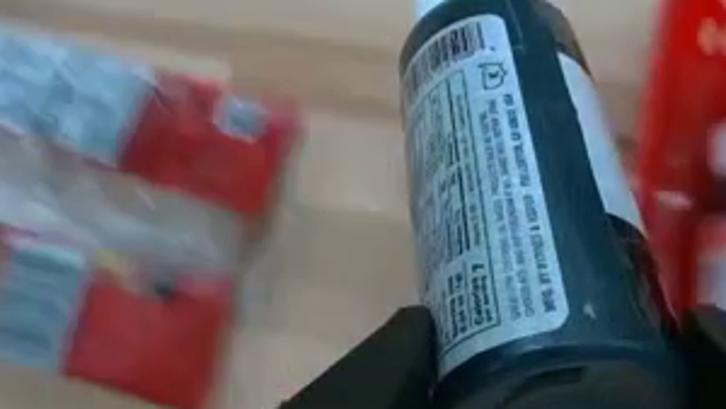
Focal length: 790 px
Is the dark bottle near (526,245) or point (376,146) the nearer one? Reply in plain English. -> The dark bottle near (526,245) is the nearer one.
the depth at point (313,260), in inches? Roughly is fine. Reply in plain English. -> Point (313,260) sits about 11 inches away.
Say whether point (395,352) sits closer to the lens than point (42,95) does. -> Yep
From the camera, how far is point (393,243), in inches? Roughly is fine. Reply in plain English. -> Looks like 10 inches.
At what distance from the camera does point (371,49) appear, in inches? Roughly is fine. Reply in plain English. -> It's 11 inches away.
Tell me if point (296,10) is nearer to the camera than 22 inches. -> Yep
